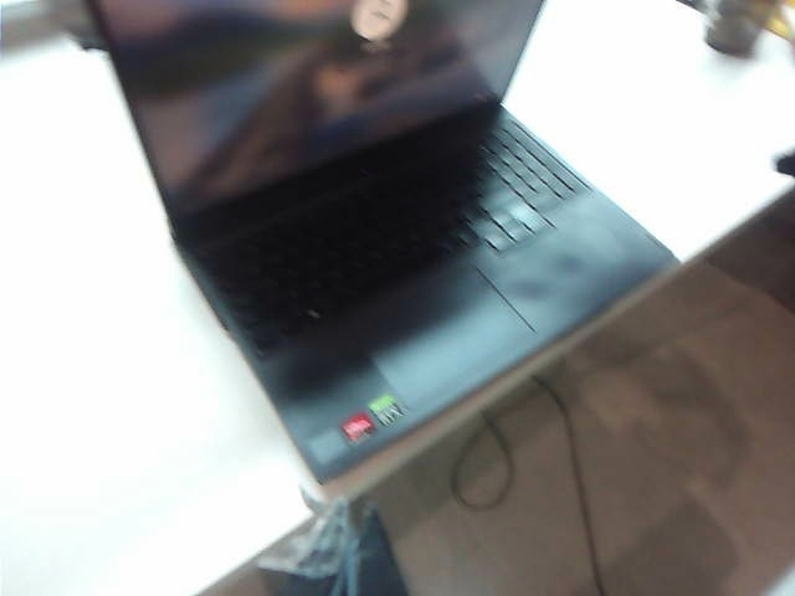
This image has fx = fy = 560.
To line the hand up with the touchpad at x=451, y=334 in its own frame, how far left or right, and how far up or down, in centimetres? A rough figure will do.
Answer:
Right by 4 centimeters; down by 15 centimeters
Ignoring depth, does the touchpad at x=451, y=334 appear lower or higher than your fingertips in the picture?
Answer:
Higher
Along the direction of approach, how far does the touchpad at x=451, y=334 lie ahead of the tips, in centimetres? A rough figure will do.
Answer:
29 centimeters
